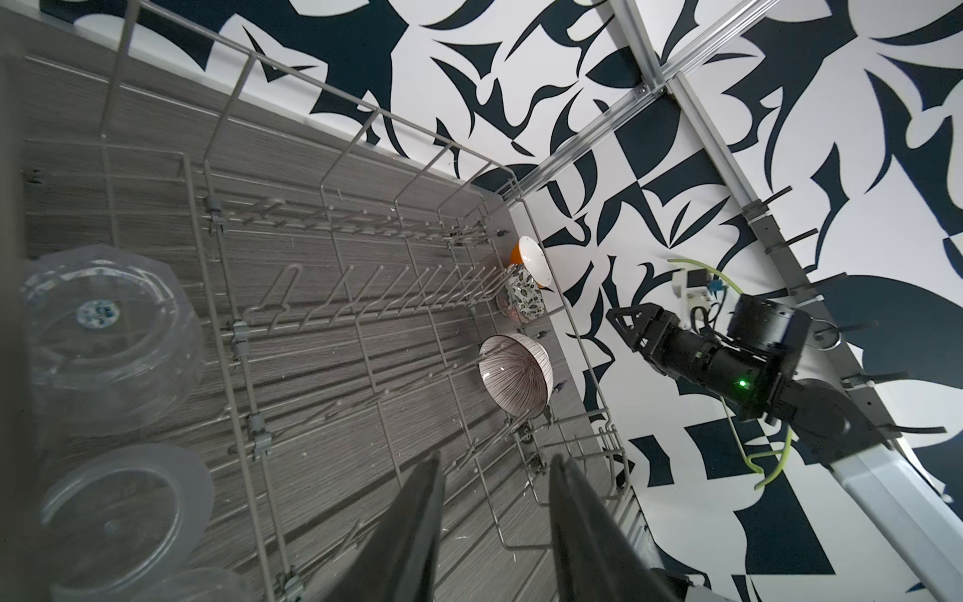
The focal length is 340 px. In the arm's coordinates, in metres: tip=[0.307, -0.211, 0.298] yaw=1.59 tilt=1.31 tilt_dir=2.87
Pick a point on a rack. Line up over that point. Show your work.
Rack: at (329, 266)
Going straight down, the gripper lands at: (206, 555)
Error right in the picture ~ 0.001 m
Error up in the picture ~ 0.268 m
Picture right, in the arm's axes = (cos(yaw), sin(yaw)) = (cos(1.59), sin(1.59)) = (-0.019, 1.000)
Picture up, in the arm's axes = (-sin(yaw), cos(yaw)) = (-1.000, -0.019)
Move = error right * picture right + error up * picture up = 0.001 * (-0.019, 1.000) + 0.268 * (-1.000, -0.019) = (-0.268, -0.004) m
Target = tip + move = (0.307, -0.211) + (-0.268, -0.004) = (0.039, -0.215) m
Length of the move = sqrt((-0.268)**2 + (-0.004)**2) = 0.268 m
Lined up to begin with (within 0.02 m)? 0.268 >= 0.02, so no
